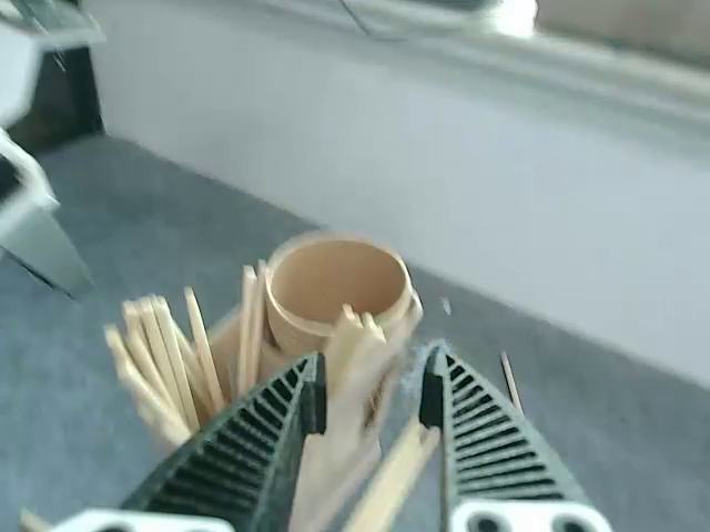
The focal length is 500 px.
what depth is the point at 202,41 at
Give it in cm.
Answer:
57.8
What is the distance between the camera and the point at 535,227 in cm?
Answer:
49.0
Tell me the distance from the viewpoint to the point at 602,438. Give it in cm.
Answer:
41.5
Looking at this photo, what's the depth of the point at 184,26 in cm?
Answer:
58.0
